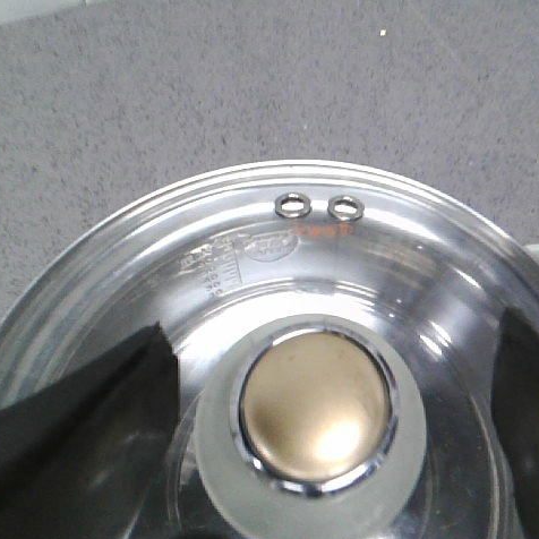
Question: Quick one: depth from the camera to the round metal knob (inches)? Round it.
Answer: The distance from the camera to the round metal knob is 6 inches.

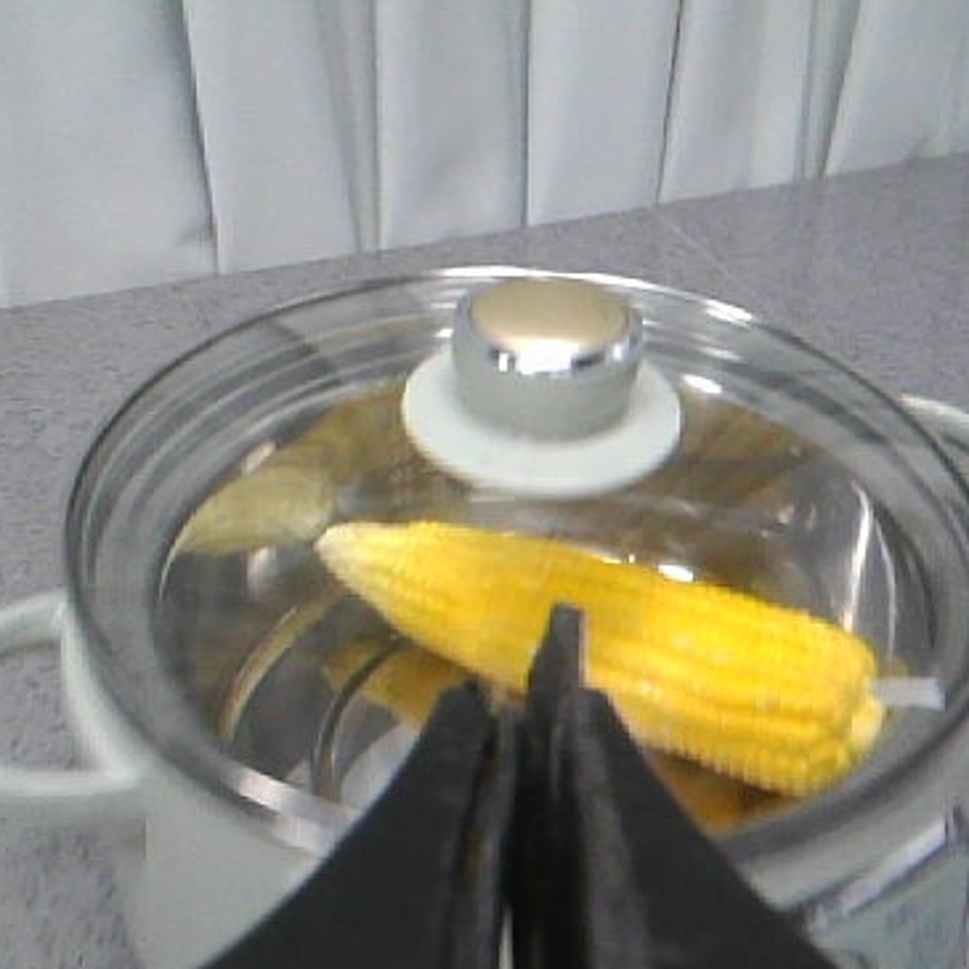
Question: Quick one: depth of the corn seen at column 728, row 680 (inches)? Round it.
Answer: The distance from the camera to the corn seen at column 728, row 680 is 14 inches.

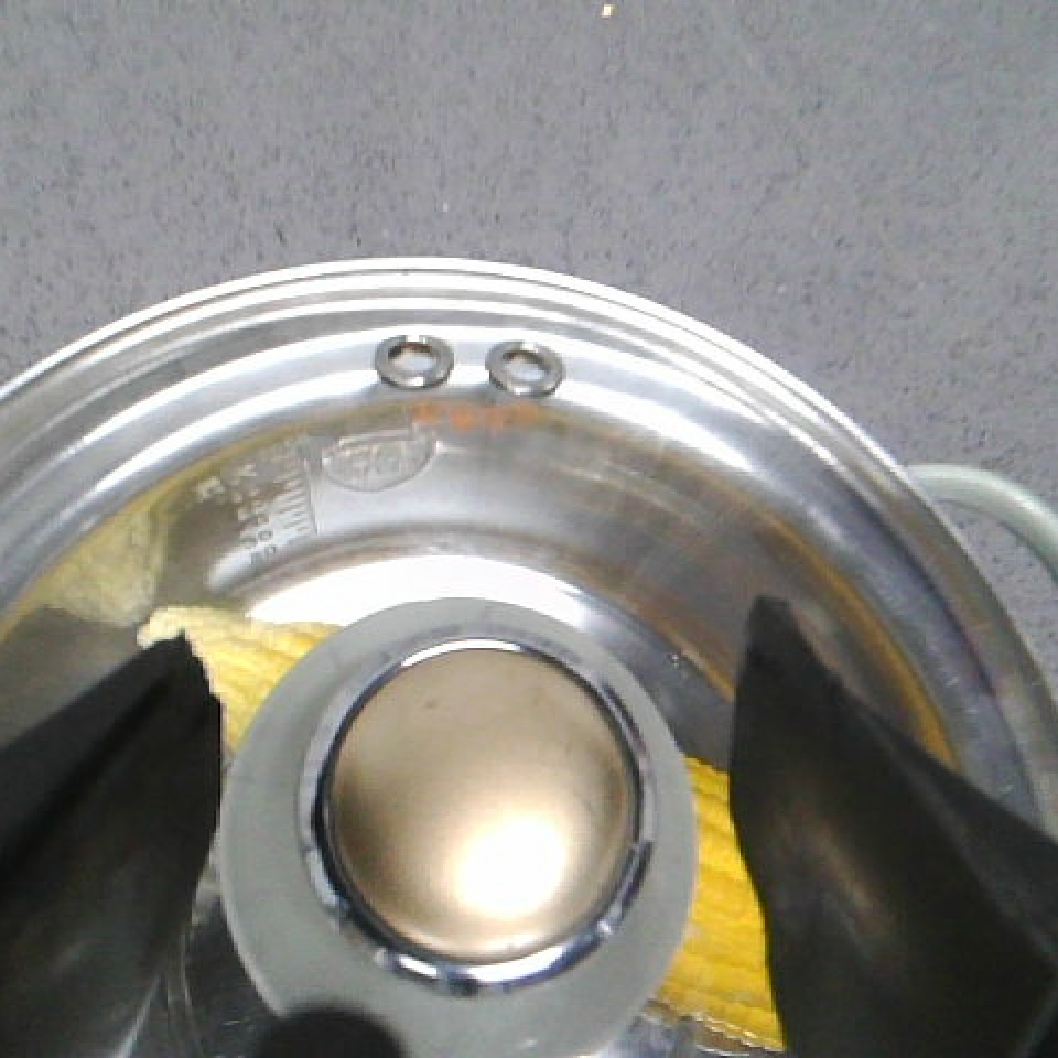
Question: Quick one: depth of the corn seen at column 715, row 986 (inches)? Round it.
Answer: The distance from the camera to the corn seen at column 715, row 986 is 9 inches.

